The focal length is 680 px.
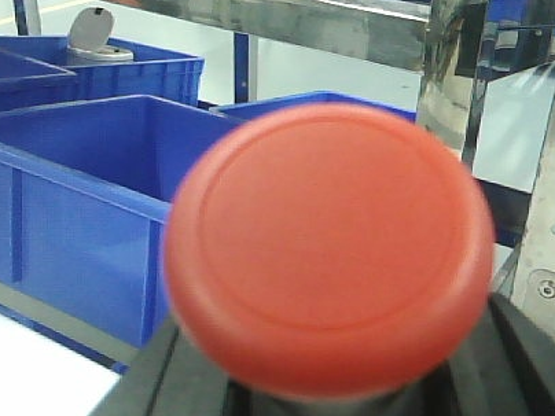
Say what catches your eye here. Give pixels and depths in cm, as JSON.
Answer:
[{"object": "red button", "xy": [329, 254], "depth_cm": 7.5}]

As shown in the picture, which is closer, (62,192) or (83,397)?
(83,397)

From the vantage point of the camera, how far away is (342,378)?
7.1cm

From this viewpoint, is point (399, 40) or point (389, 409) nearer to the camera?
point (389, 409)

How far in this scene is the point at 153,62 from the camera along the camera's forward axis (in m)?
1.330

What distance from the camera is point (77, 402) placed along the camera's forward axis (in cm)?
58.5

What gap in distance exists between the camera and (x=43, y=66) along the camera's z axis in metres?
1.087

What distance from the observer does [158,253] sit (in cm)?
67.6

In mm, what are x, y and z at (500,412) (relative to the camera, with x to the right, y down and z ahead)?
(29, 27, 89)

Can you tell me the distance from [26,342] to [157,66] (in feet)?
2.658

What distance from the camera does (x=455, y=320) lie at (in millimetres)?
73

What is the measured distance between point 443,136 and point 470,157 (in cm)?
4.0

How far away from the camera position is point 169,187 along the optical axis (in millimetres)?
1071

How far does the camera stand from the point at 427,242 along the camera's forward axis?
0.076 meters

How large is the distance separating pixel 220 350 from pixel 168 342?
1.25 inches

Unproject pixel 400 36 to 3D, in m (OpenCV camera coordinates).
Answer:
(0.079, -0.111, 0.427)

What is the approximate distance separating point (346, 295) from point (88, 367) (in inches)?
23.01

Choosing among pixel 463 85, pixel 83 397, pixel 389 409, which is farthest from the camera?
pixel 83 397
